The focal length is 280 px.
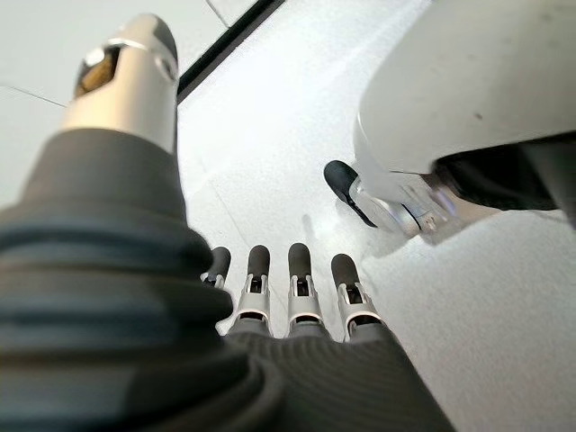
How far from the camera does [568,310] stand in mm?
541

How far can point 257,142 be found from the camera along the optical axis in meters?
0.708

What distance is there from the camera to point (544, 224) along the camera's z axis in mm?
545

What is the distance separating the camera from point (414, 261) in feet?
1.971

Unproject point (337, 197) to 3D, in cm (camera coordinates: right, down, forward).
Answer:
(16.3, -0.4, 65.6)

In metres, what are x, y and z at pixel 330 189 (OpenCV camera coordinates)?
(0.148, -0.023, 0.661)

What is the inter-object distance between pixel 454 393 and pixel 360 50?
75.0cm

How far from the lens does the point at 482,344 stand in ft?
1.872

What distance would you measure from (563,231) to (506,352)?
256 mm

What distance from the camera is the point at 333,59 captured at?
2.172 ft

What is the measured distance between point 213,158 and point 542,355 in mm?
810

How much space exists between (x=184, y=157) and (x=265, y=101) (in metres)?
0.261

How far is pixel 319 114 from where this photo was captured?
2.183ft

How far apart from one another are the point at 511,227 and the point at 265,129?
0.551 metres

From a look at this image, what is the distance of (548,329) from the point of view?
54.9cm

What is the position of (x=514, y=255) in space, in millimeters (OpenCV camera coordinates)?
(478, 109, 558)

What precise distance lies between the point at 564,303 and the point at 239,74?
843 millimetres

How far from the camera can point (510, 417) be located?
561mm
